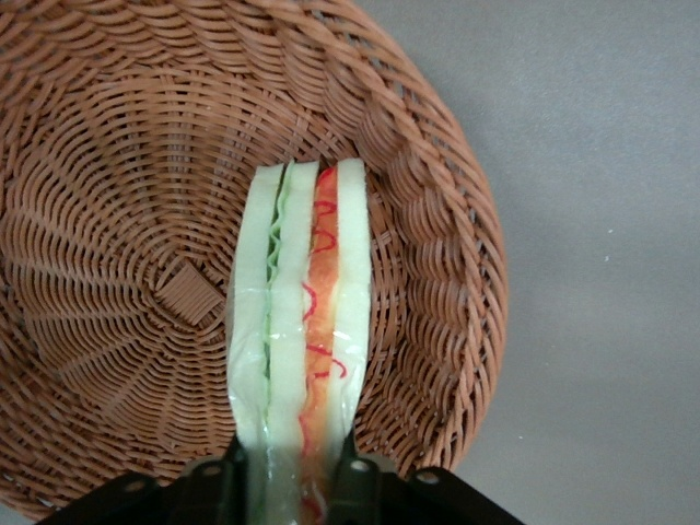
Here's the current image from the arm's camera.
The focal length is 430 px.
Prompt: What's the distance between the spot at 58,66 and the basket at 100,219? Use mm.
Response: Roughly 70 mm.

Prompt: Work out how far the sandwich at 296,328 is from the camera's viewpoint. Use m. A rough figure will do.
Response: Somewhere near 0.13 m.

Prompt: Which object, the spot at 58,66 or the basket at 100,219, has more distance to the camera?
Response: The basket at 100,219 is deeper.

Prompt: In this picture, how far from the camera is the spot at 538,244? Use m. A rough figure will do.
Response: I'd estimate 0.21 m.

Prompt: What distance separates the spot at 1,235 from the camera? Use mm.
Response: 220 mm, roughly.

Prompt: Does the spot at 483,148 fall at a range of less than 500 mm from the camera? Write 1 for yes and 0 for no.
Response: 1

